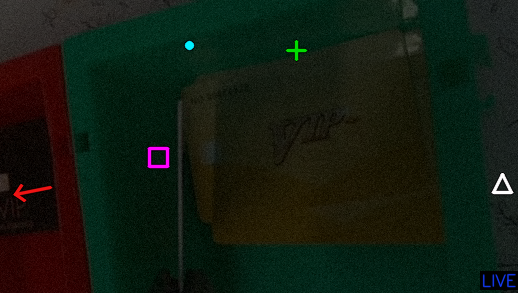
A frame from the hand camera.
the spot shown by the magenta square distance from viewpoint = 216 millimetres
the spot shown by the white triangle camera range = 214 millimetres
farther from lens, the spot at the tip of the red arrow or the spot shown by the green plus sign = the spot at the tip of the red arrow
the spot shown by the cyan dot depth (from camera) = 182 millimetres
